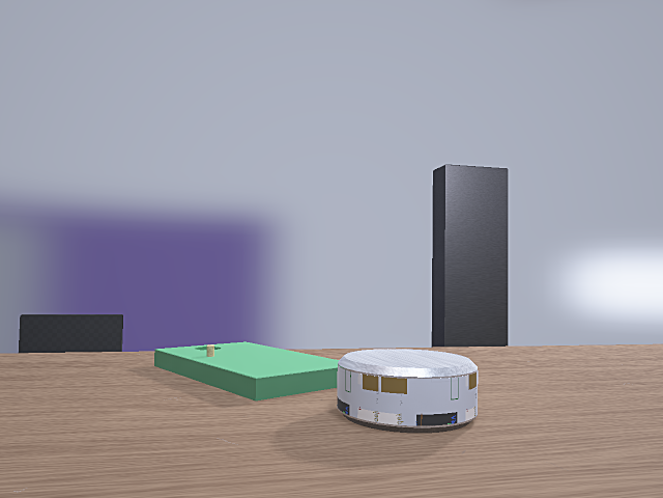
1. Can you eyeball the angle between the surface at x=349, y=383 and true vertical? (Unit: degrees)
0°
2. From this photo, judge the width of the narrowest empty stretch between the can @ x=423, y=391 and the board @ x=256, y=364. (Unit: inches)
1.7 inches
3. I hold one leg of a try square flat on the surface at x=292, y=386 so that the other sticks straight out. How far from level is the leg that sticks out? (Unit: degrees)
0°
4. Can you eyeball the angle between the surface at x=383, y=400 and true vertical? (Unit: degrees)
0°
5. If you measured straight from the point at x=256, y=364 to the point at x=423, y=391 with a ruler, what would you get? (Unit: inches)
6.5 inches
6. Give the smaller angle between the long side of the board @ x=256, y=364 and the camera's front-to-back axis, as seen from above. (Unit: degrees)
41°
